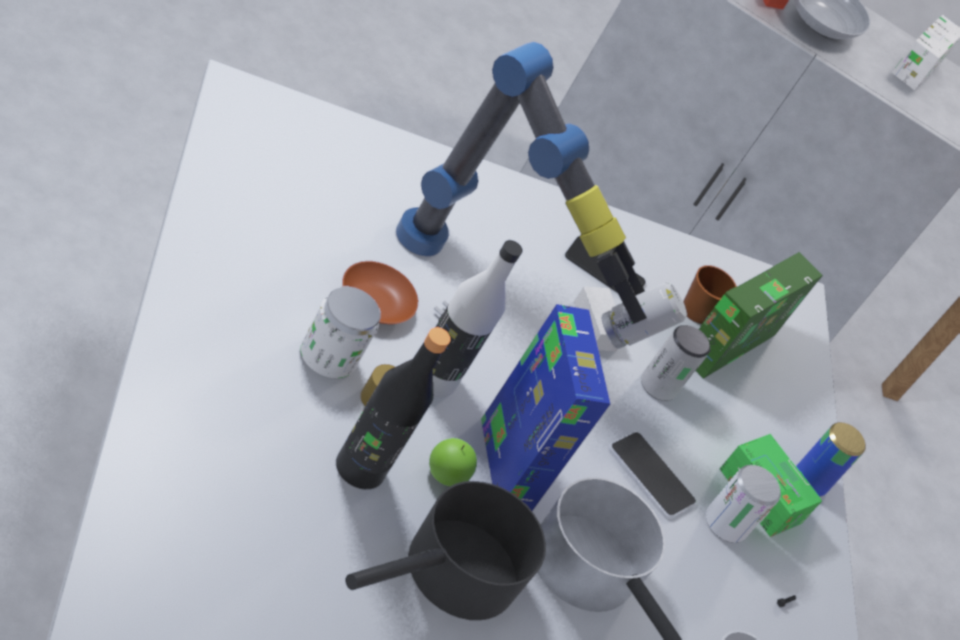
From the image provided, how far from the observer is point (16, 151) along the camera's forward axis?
3.929m

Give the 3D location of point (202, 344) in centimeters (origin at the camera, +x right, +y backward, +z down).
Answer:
(-40.0, -262.8, 3.5)

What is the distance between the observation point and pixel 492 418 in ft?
8.897

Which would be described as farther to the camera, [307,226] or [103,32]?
[103,32]

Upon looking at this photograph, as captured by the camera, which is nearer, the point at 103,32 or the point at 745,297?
the point at 745,297

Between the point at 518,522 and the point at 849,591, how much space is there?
600 millimetres

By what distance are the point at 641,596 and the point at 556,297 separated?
64.4 centimetres

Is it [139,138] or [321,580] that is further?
[139,138]

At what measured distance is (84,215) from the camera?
3.888m

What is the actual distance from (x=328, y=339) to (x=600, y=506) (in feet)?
1.540

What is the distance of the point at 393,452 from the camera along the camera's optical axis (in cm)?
251.8

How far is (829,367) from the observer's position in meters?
3.166

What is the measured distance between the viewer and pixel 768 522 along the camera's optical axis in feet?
9.288

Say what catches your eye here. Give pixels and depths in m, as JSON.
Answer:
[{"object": "jar", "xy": [657, 313], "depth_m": 2.691}]

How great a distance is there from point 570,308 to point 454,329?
0.604 feet

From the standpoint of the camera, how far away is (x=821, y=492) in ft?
9.598

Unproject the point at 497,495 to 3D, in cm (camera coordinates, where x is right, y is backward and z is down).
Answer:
(2.5, -255.7, 24.6)

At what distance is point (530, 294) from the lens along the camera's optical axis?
9.772ft
